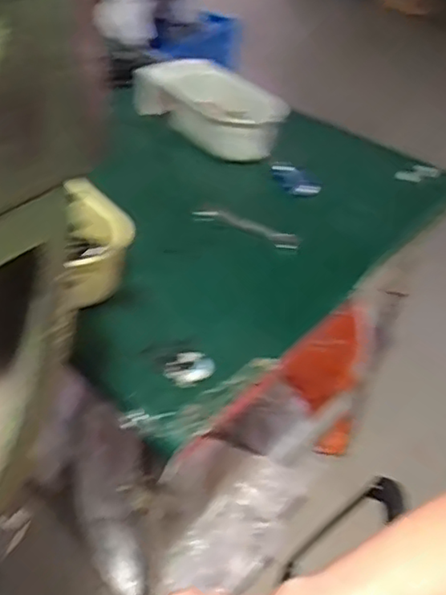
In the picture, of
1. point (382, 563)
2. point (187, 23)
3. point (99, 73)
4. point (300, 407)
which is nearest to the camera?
point (99, 73)

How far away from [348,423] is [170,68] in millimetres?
966

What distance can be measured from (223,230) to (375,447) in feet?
3.022

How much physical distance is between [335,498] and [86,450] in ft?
2.220

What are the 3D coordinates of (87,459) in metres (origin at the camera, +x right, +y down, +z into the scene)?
(-0.281, 0.336, 1.294)

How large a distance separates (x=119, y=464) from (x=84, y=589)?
0.948 ft

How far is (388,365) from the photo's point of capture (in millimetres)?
1571

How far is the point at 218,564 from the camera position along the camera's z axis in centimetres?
116.9

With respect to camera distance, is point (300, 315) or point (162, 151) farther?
point (162, 151)

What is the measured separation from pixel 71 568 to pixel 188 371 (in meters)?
0.821

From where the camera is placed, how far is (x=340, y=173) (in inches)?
44.85

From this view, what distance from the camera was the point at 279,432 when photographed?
5.130 feet

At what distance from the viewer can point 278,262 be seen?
36.61 inches

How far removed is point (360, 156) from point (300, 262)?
334 mm

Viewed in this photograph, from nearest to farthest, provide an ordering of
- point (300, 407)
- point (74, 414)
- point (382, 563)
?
point (382, 563)
point (74, 414)
point (300, 407)

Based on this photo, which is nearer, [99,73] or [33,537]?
[99,73]

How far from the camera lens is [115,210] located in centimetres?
78.7

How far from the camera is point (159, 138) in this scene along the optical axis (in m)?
1.144

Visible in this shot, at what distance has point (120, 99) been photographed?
1.199 metres

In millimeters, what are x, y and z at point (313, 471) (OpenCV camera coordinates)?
(227, 438, 1602)

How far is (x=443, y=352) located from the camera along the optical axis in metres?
1.774

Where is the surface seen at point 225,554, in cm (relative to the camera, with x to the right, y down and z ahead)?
(0.3, 47.4, 117.3)

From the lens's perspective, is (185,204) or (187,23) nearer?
(185,204)
